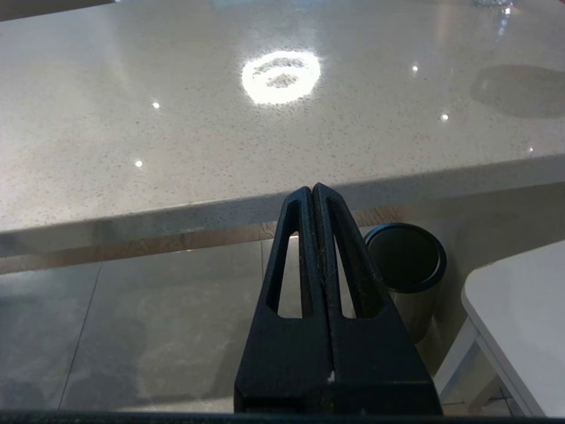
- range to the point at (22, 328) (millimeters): 1223
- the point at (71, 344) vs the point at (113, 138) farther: point at (71, 344)
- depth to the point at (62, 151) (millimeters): 428
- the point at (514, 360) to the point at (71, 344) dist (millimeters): 1241
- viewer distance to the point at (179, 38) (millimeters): 593
